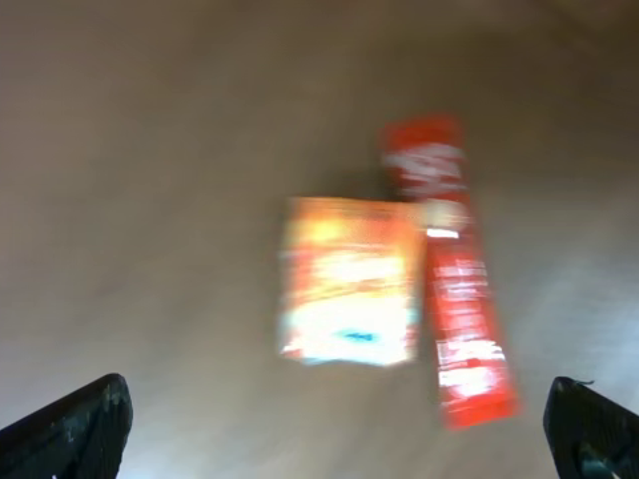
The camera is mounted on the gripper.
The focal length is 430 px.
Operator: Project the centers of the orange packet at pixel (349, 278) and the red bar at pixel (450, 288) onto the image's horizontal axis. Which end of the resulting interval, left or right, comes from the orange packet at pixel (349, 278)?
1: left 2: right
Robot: 1
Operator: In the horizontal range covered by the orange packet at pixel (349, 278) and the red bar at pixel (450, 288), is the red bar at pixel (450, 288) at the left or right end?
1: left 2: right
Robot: 2
